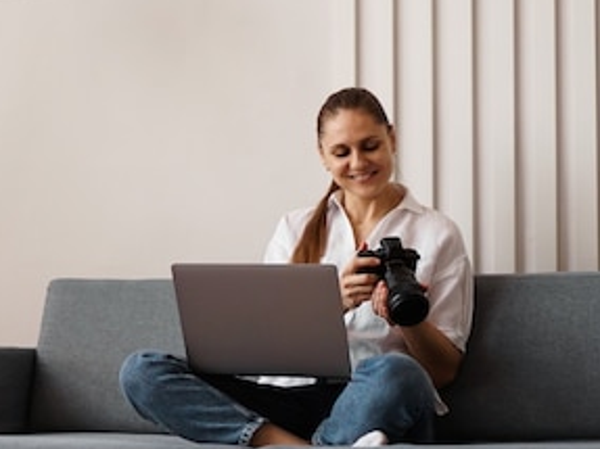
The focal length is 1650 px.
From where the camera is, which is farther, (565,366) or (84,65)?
(84,65)

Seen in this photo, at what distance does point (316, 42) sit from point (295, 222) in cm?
63

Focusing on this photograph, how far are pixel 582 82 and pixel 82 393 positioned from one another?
1202 mm

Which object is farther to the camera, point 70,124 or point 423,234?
point 70,124

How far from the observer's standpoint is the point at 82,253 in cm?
381

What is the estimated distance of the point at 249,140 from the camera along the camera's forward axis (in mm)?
3712

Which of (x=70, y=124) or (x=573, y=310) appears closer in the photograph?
(x=573, y=310)

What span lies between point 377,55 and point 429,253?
691 millimetres

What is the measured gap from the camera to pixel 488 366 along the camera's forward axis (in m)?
3.08

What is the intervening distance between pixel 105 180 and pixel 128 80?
0.78ft

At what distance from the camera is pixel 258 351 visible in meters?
2.80

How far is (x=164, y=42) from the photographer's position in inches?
150

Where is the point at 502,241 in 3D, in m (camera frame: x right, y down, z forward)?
(0.42, 0.03, 3.47)

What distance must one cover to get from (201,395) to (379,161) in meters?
0.58

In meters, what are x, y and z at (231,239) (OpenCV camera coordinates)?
(-0.15, 0.03, 3.70)

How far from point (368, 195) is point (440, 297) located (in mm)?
242

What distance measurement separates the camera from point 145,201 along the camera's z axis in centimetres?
377

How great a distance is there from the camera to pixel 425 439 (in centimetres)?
274

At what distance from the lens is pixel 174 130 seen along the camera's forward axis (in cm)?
377

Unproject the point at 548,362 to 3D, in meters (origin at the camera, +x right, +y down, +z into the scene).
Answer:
(0.45, 0.25, 3.04)

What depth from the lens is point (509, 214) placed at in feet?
11.4
